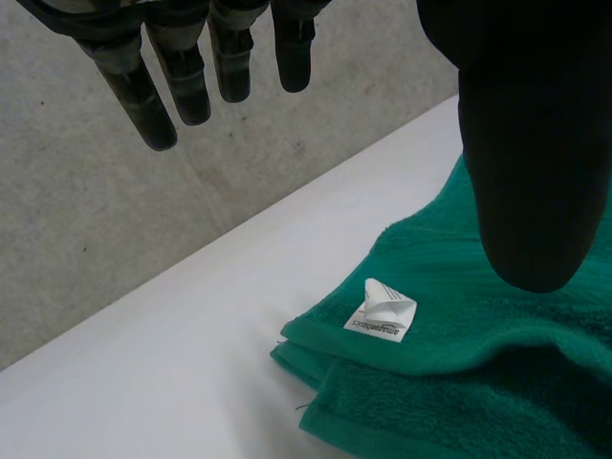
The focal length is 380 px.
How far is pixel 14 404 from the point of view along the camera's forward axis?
440mm

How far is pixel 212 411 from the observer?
0.908 feet

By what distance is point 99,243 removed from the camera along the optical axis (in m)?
0.61

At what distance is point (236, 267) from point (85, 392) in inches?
8.71

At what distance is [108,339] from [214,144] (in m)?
0.36

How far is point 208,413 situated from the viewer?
0.28m

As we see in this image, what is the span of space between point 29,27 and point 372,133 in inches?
24.03

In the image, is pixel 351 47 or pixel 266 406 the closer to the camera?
pixel 266 406

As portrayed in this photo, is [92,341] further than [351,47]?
No

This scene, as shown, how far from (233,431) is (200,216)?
0.48m

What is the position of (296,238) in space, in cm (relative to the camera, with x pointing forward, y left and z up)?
(51.5, 1.4, -0.8)

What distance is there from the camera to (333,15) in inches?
28.89

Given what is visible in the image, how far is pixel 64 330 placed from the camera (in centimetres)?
60.0

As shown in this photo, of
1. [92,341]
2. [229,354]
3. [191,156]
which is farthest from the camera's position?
[191,156]

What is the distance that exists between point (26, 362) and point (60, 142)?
0.33m

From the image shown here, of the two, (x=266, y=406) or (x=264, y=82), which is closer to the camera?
(x=266, y=406)

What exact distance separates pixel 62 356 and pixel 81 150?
306 mm

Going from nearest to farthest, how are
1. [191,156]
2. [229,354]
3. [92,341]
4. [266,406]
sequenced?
[266,406]
[229,354]
[92,341]
[191,156]

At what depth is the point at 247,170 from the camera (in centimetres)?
70.1

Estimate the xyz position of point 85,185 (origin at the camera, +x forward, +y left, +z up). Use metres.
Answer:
(0.589, 0.350, 0.074)

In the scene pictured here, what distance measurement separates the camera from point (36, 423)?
378 millimetres

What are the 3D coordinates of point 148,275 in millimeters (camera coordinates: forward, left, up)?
(647, 274, -75)

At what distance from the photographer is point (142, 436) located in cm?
28.7
